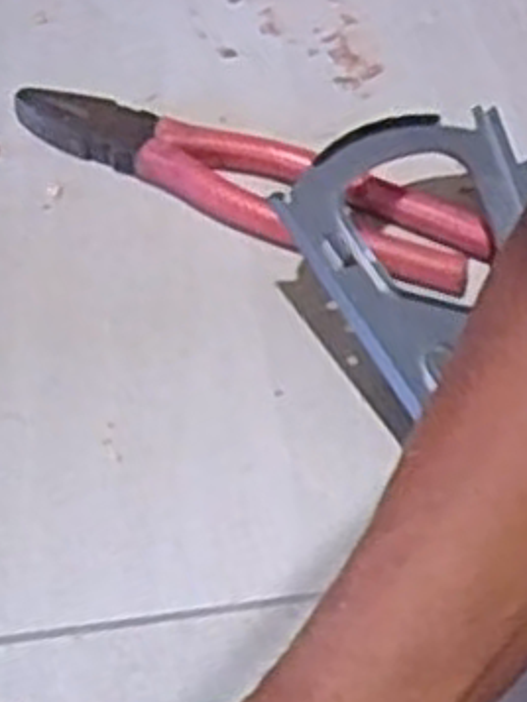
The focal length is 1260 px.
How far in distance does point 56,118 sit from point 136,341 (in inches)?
5.16

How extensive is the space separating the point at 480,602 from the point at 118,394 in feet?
0.634

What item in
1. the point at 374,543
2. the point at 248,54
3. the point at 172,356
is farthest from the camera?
the point at 248,54

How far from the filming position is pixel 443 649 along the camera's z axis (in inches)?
13.33

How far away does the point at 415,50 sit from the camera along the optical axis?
2.214 feet

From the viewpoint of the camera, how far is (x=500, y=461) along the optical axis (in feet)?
1.152

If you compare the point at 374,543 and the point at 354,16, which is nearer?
the point at 374,543

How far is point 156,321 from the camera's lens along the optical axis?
52.2 cm

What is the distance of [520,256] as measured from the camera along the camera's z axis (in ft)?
1.249

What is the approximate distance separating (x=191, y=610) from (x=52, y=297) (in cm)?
15.1

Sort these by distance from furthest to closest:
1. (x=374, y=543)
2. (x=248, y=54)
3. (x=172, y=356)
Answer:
(x=248, y=54), (x=172, y=356), (x=374, y=543)

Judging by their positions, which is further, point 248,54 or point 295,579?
point 248,54

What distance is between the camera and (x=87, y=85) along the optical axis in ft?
2.013

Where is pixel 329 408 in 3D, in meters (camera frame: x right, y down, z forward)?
(0.025, 0.021, 0.502)

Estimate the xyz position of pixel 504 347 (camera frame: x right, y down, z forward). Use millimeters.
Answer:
(67, -2, 364)

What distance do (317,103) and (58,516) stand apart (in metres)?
0.268

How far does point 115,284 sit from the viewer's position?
53.3 cm

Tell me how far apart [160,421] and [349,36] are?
284 mm

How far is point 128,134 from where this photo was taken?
571 millimetres

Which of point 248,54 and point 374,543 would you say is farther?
point 248,54

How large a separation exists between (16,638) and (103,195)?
0.705 ft

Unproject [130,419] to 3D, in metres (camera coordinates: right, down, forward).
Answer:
(-0.051, 0.026, 0.487)

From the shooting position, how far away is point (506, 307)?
0.373 meters
